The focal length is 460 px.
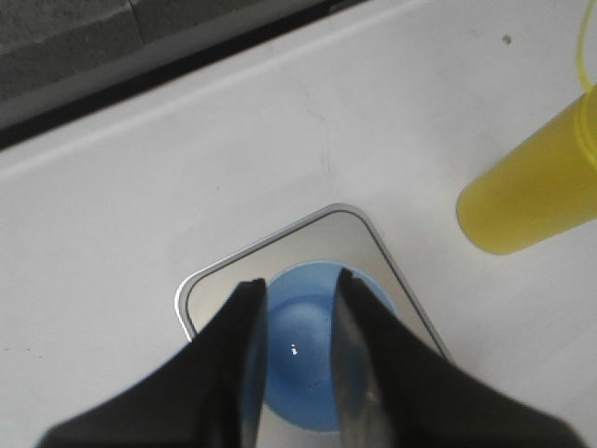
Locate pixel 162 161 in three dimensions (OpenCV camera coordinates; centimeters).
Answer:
(-10.2, -3.3, 34.4)

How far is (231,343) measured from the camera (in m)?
0.10

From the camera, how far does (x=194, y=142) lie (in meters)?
0.35

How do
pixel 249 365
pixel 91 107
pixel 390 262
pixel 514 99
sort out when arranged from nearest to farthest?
pixel 249 365 → pixel 390 262 → pixel 91 107 → pixel 514 99

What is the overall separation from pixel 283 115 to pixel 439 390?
31.9 centimetres

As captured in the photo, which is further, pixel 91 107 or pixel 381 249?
pixel 91 107

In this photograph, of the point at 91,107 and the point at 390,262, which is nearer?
the point at 390,262

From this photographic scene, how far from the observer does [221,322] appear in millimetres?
93

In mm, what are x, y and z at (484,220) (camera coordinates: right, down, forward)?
(130, 11, 325)

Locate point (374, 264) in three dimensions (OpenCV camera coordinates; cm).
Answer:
(4.9, 3.9, 30.1)

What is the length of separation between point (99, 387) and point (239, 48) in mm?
274

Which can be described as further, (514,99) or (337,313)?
(514,99)

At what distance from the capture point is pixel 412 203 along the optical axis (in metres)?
0.36

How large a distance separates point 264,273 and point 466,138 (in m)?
0.21

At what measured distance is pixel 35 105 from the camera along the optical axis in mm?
322

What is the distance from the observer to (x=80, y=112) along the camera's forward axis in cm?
35.2

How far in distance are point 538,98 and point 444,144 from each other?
10.2 centimetres

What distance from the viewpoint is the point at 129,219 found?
32.9 centimetres

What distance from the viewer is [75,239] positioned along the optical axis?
321 mm

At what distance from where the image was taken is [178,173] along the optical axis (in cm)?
34.3

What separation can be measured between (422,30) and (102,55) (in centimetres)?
27.0

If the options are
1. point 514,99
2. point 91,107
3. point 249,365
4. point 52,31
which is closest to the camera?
point 249,365

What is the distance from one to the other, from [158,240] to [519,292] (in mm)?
266
